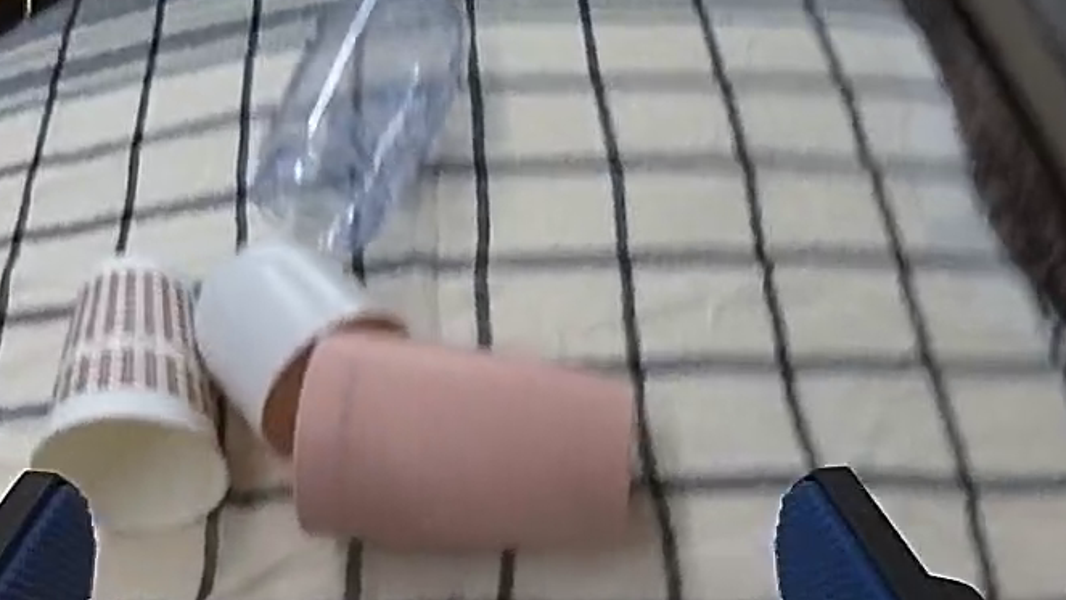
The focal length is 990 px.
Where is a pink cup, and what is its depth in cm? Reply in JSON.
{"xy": [470, 451], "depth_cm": 29.8}
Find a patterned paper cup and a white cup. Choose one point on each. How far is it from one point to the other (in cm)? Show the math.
Patterned paper cup: at (135, 394), depth ≈ 32.4 cm
White cup: at (272, 327), depth ≈ 33.5 cm
Gap across the image ≈ 5.2 cm
Depth gap = 33.5 - 32.4 = 1.1 cm
Distance = √(gap across the image² + depth gap²) = √(5.2² + 1.1²) = 5.3 cm
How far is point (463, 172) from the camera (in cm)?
45.2
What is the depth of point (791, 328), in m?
0.373
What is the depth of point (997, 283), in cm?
36.8
